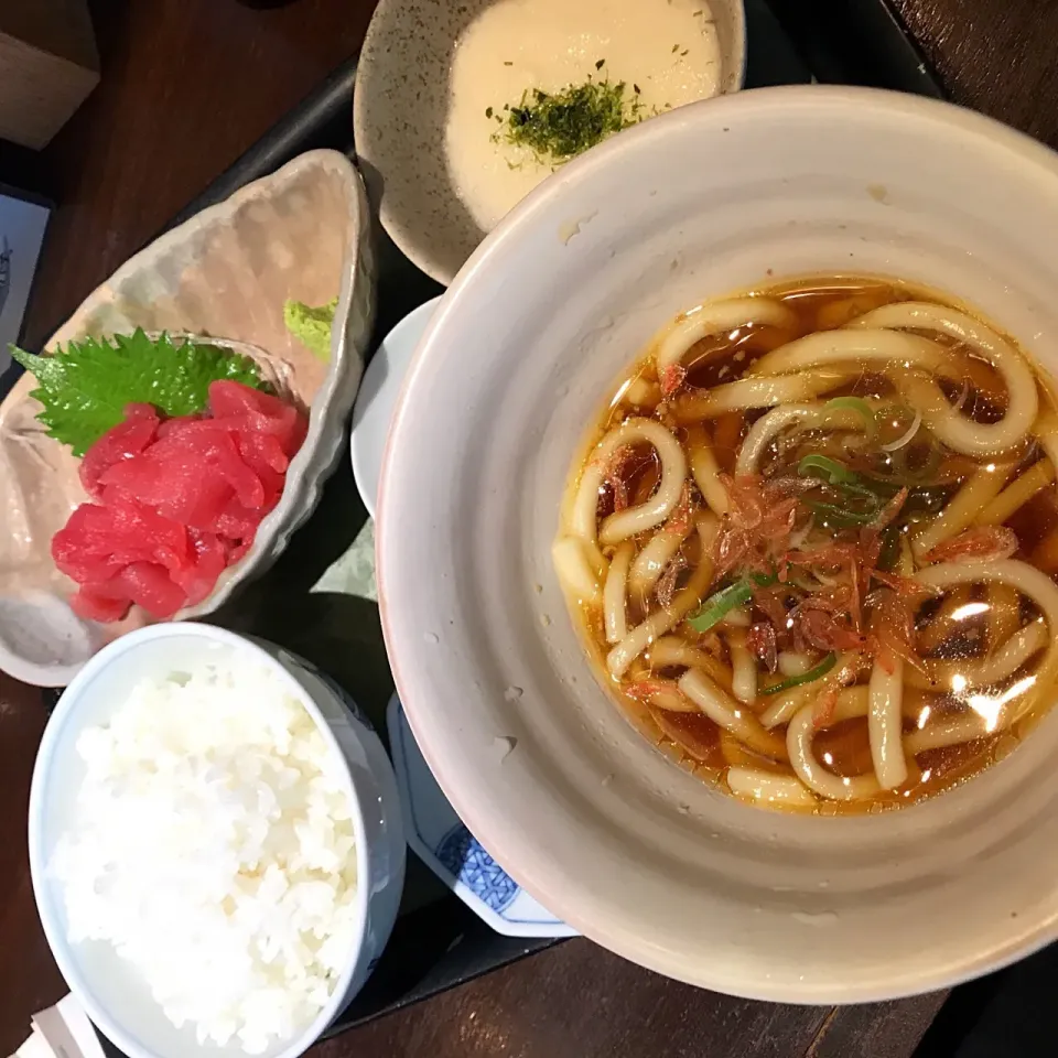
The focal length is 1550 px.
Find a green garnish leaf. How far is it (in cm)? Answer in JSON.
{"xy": [123, 381], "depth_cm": 47.4}
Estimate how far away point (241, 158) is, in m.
0.48
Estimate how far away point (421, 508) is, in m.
0.35
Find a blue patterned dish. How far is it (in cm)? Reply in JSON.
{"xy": [459, 844], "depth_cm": 43.7}
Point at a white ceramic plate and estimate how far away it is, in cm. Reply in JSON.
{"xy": [382, 399], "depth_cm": 45.6}
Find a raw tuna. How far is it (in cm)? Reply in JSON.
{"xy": [175, 500], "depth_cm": 46.1}
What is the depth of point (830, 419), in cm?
38.5
